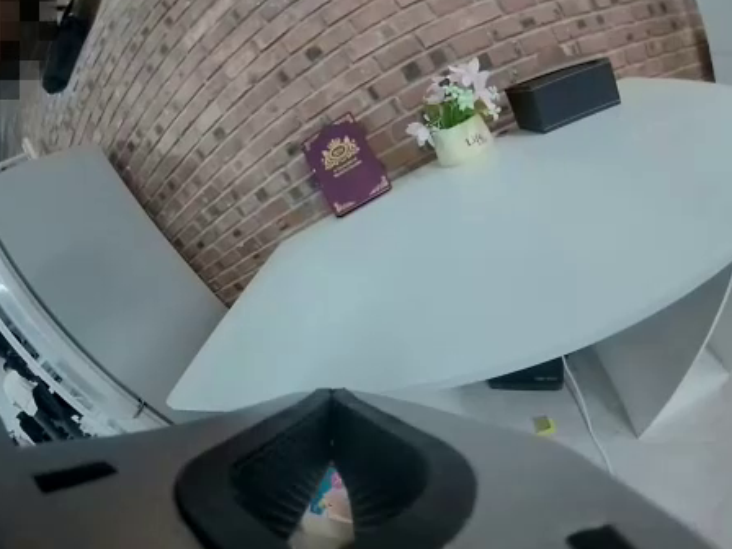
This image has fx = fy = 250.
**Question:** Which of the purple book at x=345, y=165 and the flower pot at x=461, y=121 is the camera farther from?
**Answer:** the purple book

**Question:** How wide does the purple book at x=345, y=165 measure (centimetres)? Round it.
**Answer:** 16 centimetres

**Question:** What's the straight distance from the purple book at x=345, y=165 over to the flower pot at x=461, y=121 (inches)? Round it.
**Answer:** 11 inches

